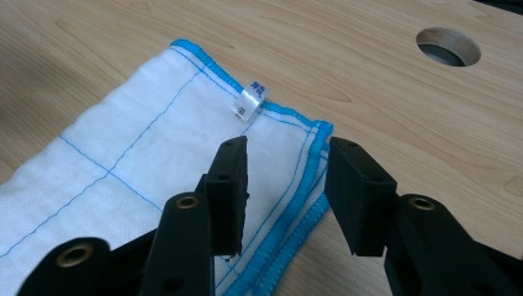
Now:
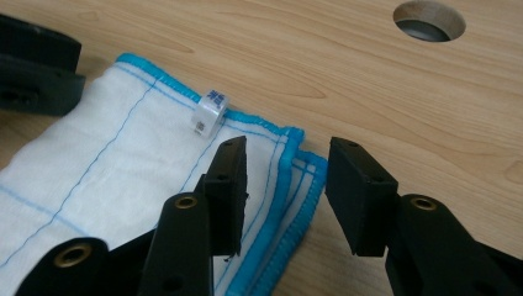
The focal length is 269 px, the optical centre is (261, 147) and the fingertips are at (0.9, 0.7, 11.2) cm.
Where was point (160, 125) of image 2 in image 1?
[206, 105]
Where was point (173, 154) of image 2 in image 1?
[215, 132]
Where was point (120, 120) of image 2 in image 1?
[170, 96]
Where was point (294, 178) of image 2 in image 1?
[318, 166]
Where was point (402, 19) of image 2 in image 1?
[424, 42]
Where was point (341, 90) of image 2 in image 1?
[364, 97]
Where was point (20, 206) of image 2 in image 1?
[81, 159]
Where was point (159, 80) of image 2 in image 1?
[207, 66]
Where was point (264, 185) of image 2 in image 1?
[294, 167]
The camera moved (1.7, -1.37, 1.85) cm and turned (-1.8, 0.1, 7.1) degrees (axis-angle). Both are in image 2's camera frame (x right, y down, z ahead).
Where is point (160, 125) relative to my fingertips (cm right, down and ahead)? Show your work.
Match in image 1: (206, 105)
Lens distortion: small
Corrected for the turn = (206, 105) rotated by (1.8, -0.1, -7.1) degrees = (200, 104)
Parallax in x = 200 - 160 = 40 px
Pixels from centre = 200 - 261 = -61 px
Depth = (focal length * move right - pixels from centre * move ahead) / parallax = (269 * 1.7 - (-61) * 1.85) / 40 = (457.3 - (-112.85)) / 40 = 570.15 / 40 = 14.3 cm
Right of the camera = (x - centre x) * depth / focal length = (160 - 261) * 14.3 / 269 = -5.4 cm
Down from the camera = (y - centre y) * depth / focal length = (125 - 147) * 14.3 / 269 = -1.2 cm
From the fingertips = (right, down, depth) - fingertips = (-5.4, -1.2, 14.3) - (0.9, 0.7, 11.2) = (-6.3, -1.9, 3.1) cm
Is that point where the fingertips would close? no
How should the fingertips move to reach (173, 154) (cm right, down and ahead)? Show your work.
Match in image 1: (215, 132)
Lens distortion: small
Corrected for the turn = (215, 132) rotated by (1.8, -0.1, -7.1) degrees = (212, 129)
Parallax in x = 212 - 173 = 39 px
Pixels from centre = 212 - 261 = -49 px
Depth = (focal length * move right - pixels from centre * move ahead) / parallax = (269 * 1.7 - (-49) * 1.85) / 39 = (457.3 - (-90.65)) / 39 = 547.95 / 39 = 14.1 cm
Right of the camera = (x - centre x) * depth / focal length = (173 - 261) * 14.1 / 269 = -4.6 cm
Down from the camera = (y - centre y) * depth / focal length = (154 - 147) * 14.1 / 269 = 0.4 cm
From the fingertips = (right, down, depth) - fingertips = (-4.6, 0.4, 14.1) - (0.9, 0.7, 11.2) = (-5.5, -0.3, 2.9) cm
Is that point where the fingertips would close? no
